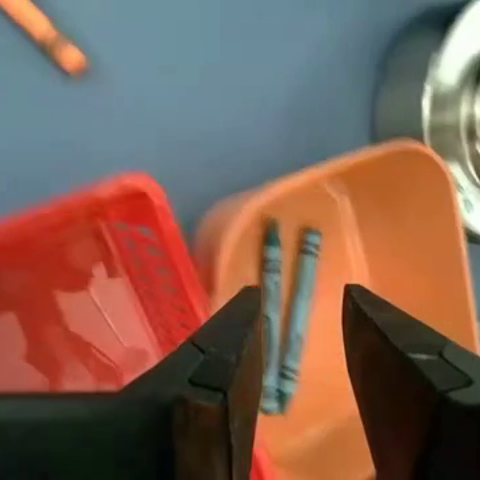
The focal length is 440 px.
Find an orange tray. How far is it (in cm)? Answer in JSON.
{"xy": [374, 195], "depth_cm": 19.9}
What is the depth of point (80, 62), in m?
0.15
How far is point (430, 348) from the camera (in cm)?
7.1
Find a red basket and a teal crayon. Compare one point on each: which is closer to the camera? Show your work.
Red basket: pixel (44, 306), depth ~ 16.1 cm
Teal crayon: pixel (311, 239), depth ~ 20.5 cm
Depths: 16.1 < 20.5
Closer: red basket
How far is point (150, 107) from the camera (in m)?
0.17
